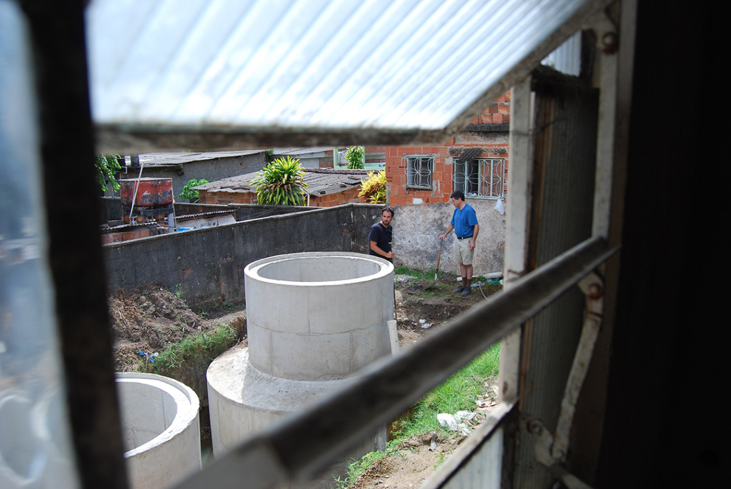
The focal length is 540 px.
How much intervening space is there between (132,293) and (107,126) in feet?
25.8

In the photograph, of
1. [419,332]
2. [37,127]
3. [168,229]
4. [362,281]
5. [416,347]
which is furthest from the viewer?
[168,229]

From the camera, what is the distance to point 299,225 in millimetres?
11688

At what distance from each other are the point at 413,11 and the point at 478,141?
8.77 meters

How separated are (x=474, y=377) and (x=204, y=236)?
18.2 feet

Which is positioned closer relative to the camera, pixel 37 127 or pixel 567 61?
pixel 37 127

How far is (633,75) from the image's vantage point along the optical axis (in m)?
1.80

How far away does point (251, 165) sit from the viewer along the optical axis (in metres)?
25.8

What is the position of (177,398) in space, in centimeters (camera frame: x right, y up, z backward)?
(-190, -156, -543)

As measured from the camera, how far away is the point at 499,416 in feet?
6.07

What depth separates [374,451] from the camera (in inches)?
245

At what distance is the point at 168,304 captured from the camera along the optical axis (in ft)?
27.9

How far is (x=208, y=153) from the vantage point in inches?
961

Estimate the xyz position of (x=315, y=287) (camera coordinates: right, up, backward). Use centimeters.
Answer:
(-60, -52, -645)

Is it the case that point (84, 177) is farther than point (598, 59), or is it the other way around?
point (598, 59)

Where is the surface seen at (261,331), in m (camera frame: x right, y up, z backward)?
(-1.32, -1.09, -6.80)

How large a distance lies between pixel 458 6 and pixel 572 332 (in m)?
1.41

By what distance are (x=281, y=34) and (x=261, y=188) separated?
15.1 metres

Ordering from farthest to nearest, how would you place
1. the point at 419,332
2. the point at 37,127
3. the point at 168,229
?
the point at 168,229
the point at 419,332
the point at 37,127

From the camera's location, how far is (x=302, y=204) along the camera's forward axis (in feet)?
52.3

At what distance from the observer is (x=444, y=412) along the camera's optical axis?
18.4 ft

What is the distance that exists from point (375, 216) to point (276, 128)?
1113 cm

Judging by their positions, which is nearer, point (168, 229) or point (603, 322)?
point (603, 322)
